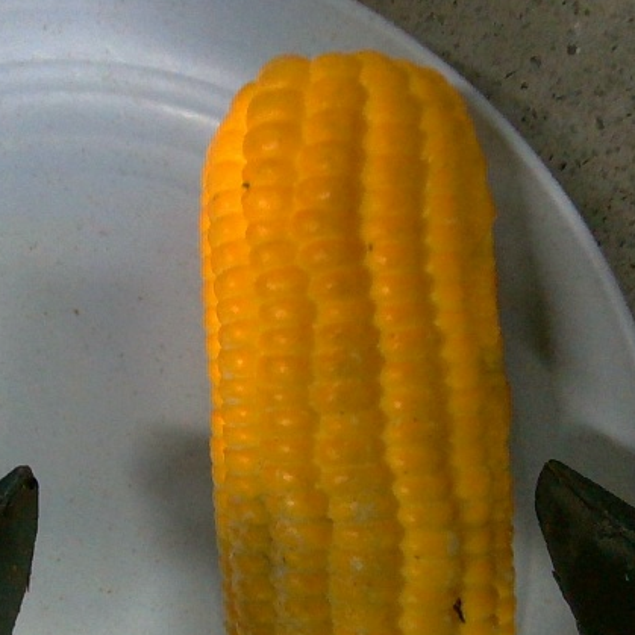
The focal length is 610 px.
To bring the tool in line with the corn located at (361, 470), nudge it right.
